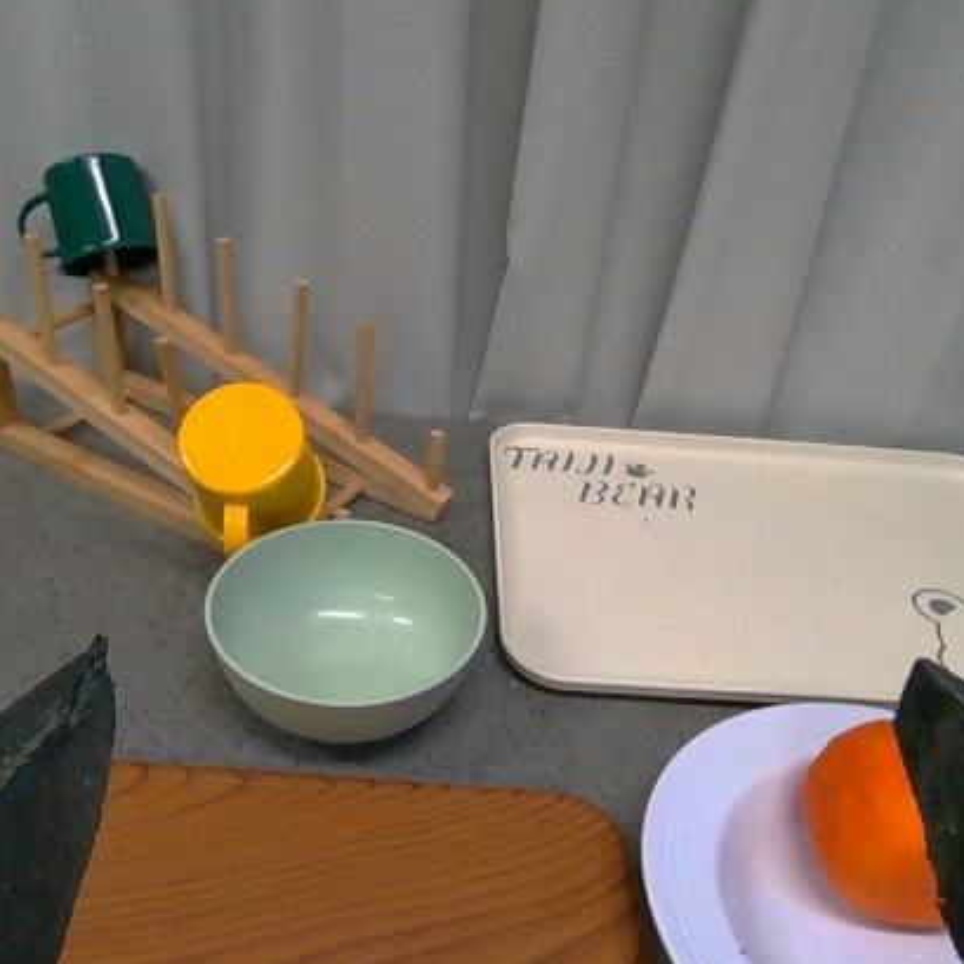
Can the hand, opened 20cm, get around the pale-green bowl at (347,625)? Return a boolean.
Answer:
True
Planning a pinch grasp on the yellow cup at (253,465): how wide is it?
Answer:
6.4cm
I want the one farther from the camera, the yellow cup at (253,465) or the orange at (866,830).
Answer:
The yellow cup
